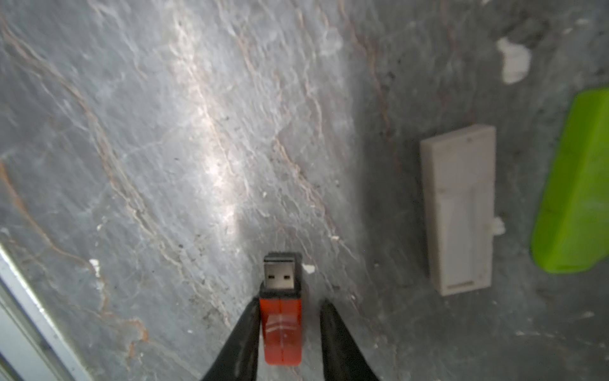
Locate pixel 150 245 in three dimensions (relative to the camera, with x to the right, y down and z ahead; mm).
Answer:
(-59, 21, 88)

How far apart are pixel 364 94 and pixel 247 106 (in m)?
0.037

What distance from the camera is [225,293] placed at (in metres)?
0.095

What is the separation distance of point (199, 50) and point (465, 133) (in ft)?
0.273

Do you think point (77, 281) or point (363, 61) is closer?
point (363, 61)

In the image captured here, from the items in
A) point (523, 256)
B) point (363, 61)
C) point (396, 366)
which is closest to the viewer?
point (363, 61)

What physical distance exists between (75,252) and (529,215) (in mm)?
180

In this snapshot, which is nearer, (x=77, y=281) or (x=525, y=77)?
(x=525, y=77)

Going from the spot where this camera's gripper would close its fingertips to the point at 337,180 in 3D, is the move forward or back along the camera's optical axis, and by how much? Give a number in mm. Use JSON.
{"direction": "back", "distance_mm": 19}

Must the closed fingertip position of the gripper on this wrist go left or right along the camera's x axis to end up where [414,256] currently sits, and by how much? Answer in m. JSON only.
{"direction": "right", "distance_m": 0.048}

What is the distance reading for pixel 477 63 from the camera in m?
0.063

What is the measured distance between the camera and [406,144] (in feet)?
0.234

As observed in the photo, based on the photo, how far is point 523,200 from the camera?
7.7 centimetres

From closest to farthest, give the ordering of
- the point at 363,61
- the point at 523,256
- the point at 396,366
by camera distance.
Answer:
the point at 363,61 → the point at 523,256 → the point at 396,366

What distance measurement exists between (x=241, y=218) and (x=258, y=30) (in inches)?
2.27

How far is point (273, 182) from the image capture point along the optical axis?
3.04 inches

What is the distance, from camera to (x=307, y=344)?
0.343ft

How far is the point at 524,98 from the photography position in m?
0.066

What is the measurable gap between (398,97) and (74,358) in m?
0.191

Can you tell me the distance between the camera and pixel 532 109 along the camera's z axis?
6.7 cm

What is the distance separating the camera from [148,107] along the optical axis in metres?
0.070

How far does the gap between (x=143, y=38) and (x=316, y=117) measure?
0.056 metres

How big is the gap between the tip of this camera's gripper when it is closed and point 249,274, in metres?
0.027

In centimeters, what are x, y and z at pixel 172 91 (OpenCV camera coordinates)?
(-3.9, -2.9, 6.8)

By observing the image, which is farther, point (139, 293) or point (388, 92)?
point (139, 293)

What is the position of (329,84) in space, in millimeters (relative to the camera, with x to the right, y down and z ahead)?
(11, -31, 66)

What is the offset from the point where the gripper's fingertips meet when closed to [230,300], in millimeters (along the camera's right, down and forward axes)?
(-29, -5, 1)
